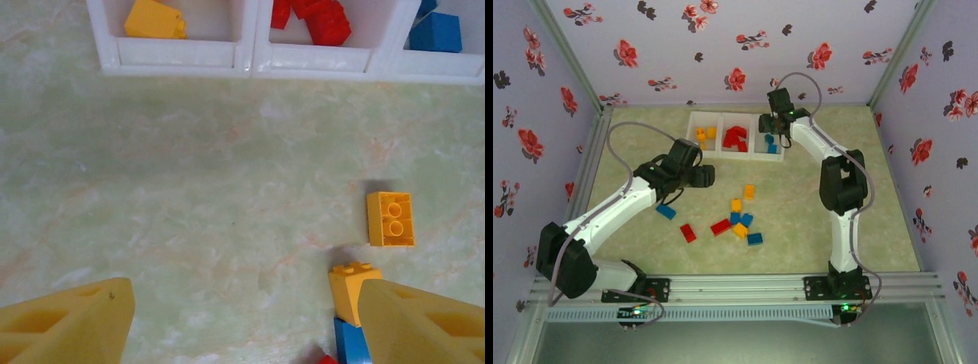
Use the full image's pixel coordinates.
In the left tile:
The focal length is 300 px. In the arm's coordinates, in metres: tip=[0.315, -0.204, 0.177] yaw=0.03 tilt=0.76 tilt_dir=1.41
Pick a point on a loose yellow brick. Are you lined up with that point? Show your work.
Loose yellow brick: at (391, 219)
Going straight down, the gripper lands at: (211, 261)
Error right in the image ≈ 0.155 m
Error up in the image ≈ 0.036 m
Image right, in the arm's axes = (cos(yaw), sin(yaw)) = (cos(0.03), sin(0.03)) = (1.000, 0.030)
Image up, in the arm's axes = (-sin(yaw), cos(yaw)) = (-0.030, 1.000)
Move = error right × image right + error up × image up = 0.155 × (1.000, 0.030) + 0.036 × (-0.030, 1.000) = (0.154, 0.041) m
Target = tip + move = (0.315, -0.204) + (0.154, 0.041) = (0.469, -0.163) m
Length of the move = √(0.154² + 0.041²) = 0.159 m
Lined up (within 0.02 m)? 0.159 ≥ 0.02, so no
